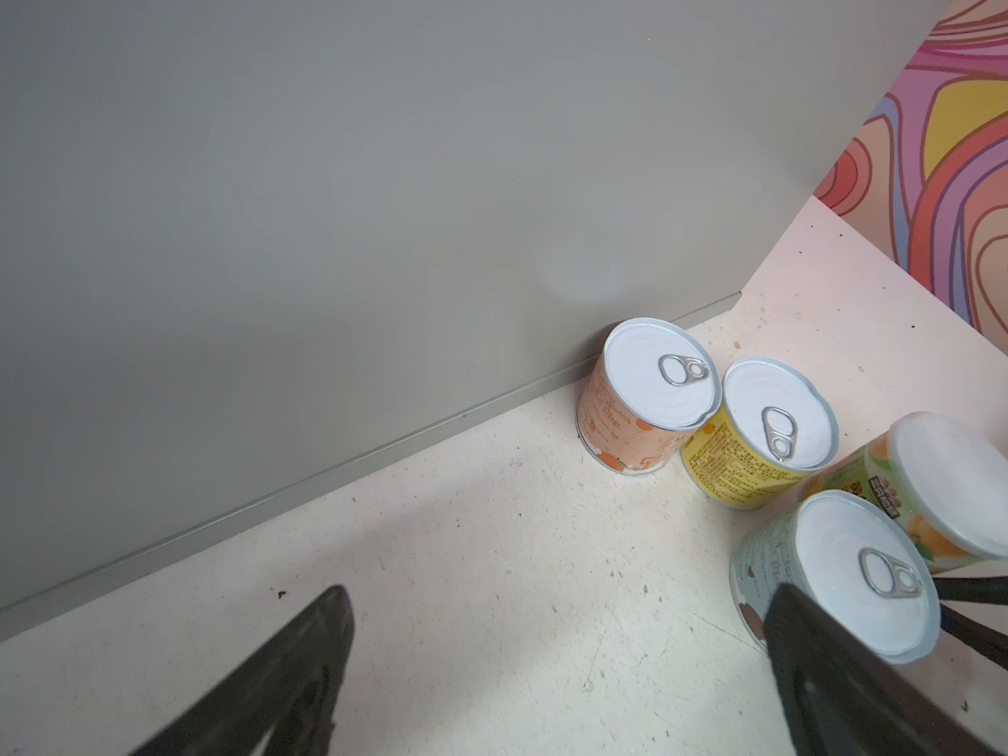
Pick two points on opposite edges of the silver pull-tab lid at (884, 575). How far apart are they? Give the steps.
True size ≈ 3.4 cm
Edges: (858, 563), (921, 592)
Size in the image = √((921 - 858)² + (592 - 563)²) = 69 px
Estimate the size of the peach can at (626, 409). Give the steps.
True size ≈ 9.6 cm
Edges: (588, 450), (695, 339)
Size in the image = √((695 - 588)² + (450 - 339)²) = 154 px
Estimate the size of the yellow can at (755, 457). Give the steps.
True size ≈ 9.3 cm
Edges: (728, 505), (802, 375)
Size in the image = √((802 - 728)² + (505 - 375)²) = 150 px
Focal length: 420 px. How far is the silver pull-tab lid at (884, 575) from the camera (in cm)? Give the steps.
Distance = focal length × true size / size in the image = 420 × 3.4 / 69 = 20.7 cm
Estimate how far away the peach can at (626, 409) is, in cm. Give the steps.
Distance = focal length × true size / size in the image = 420 × 9.6 / 154 = 26.2 cm
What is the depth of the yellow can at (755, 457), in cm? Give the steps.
Distance = focal length × true size / size in the image = 420 × 9.3 / 150 = 26.0 cm
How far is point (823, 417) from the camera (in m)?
0.264
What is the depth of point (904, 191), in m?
0.544
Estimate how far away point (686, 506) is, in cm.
27.6
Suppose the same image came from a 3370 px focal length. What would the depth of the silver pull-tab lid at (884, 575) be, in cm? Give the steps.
Distance = focal length × true size / size in the image = 3370 × 3.4 / 69 = 166.1 cm
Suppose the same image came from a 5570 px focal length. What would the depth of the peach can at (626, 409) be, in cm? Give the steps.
Distance = focal length × true size / size in the image = 5570 × 9.6 / 154 = 347.2 cm
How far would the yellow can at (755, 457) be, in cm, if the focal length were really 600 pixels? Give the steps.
Distance = focal length × true size / size in the image = 600 × 9.3 / 150 = 37.2 cm
